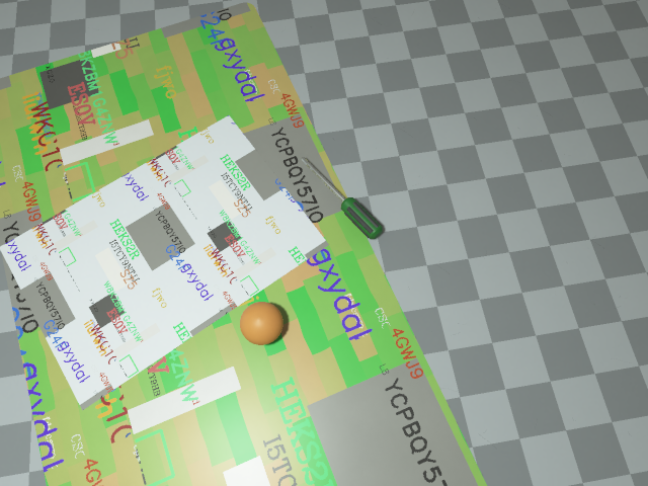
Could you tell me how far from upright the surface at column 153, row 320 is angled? Approx. 90°.
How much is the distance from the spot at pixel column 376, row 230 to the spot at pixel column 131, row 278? Approx. 27 centimetres.
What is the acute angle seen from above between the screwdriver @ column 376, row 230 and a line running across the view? Approx. 49°.
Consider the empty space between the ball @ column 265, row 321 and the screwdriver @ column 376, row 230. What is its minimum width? Approx. 12 centimetres.
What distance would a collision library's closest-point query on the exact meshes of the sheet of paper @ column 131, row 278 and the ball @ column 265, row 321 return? Approx. 2 centimetres.
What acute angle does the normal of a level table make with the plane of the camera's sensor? Approx. 69°.
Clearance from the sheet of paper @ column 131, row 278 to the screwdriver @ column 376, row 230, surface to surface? Approx. 3 centimetres.
